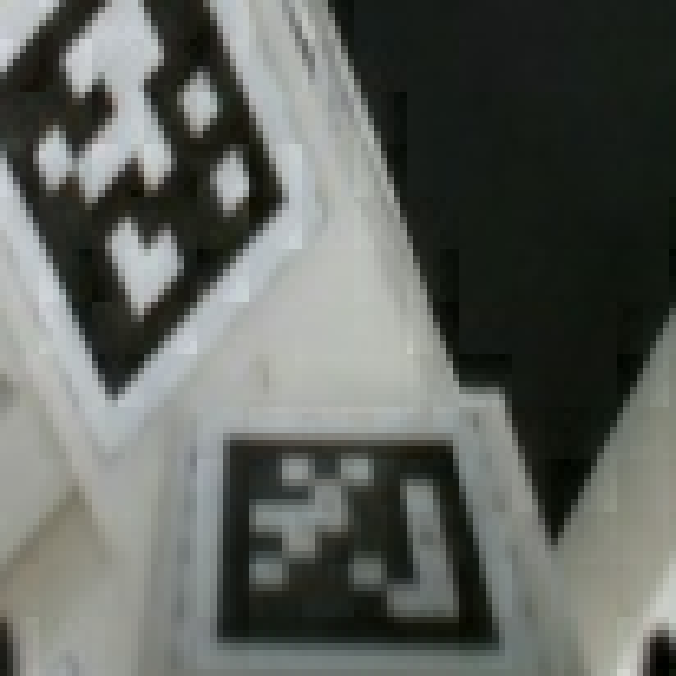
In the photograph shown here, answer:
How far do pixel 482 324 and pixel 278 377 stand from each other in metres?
0.114

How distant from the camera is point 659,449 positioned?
200 millimetres

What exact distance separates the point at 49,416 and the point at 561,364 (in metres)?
0.133

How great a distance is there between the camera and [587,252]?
0.206 meters

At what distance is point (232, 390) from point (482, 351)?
0.381 feet

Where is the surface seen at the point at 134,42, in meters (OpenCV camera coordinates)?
(-0.018, -0.015, 0.091)

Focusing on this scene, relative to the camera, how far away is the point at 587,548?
8.23 inches

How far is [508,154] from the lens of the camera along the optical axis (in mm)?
200

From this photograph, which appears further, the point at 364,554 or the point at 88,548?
the point at 88,548

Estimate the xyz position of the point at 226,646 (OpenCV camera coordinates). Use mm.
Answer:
(-7, 11, 66)

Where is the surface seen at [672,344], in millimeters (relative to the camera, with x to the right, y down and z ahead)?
(64, 0, 207)

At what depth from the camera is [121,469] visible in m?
0.099

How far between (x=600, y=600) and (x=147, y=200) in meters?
0.130

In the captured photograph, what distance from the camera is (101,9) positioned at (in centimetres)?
9.0

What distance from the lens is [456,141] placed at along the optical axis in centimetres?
19.8

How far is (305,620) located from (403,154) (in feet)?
0.438

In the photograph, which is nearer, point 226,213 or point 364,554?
point 364,554

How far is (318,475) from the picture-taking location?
3.13 inches

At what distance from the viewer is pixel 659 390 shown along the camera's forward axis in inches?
8.09

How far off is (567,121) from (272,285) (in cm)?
11.6
